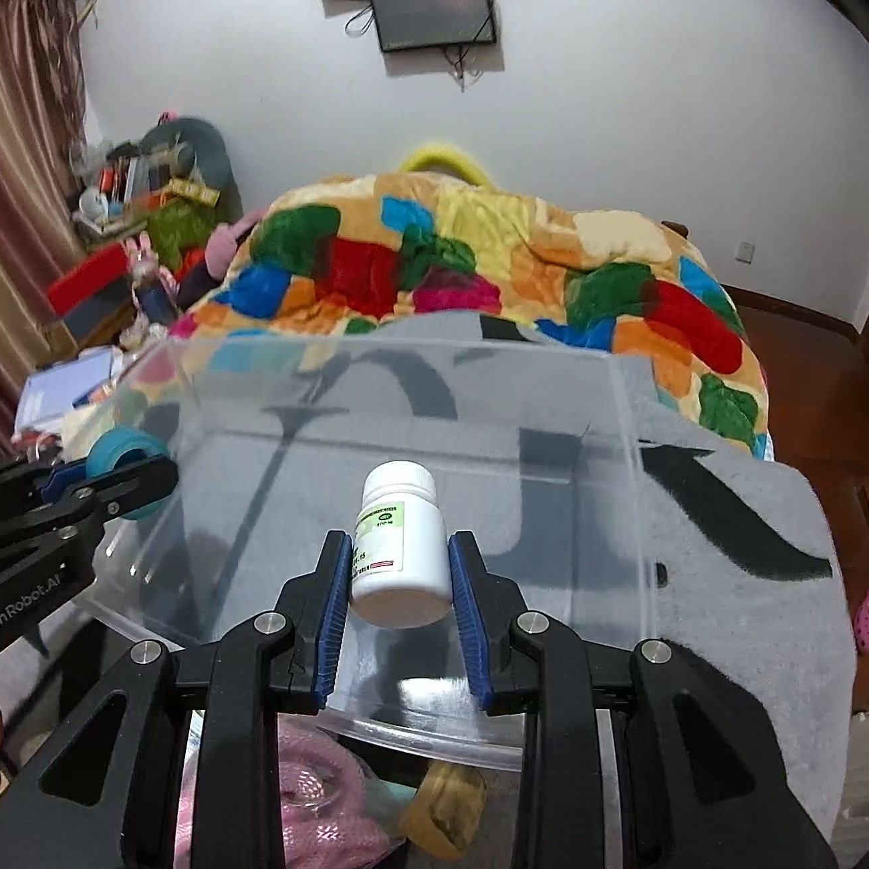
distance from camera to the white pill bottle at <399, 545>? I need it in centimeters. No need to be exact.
11

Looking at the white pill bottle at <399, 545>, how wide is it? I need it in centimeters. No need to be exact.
3

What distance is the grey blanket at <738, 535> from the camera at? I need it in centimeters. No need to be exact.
16

